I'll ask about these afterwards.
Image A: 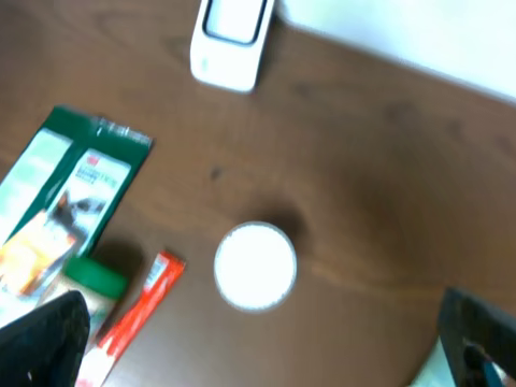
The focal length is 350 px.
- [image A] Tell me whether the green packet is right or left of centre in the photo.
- left
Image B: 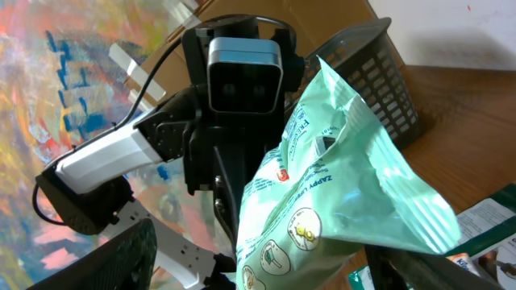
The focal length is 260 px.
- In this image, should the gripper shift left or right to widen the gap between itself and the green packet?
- left
